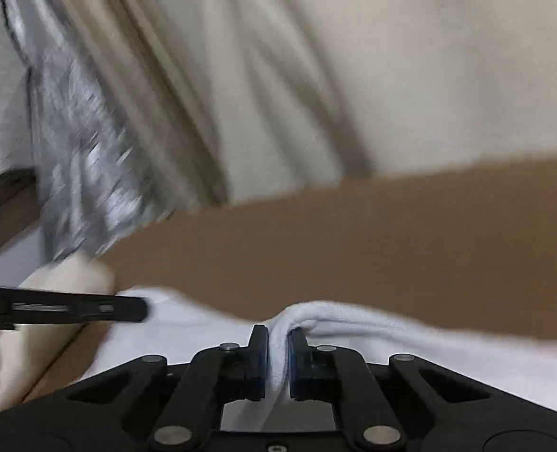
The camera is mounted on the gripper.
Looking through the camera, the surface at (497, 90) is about 41.0 centimeters away.
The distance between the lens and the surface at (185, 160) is 106.6 centimeters.
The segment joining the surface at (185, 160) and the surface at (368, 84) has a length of 71.6 centimeters.
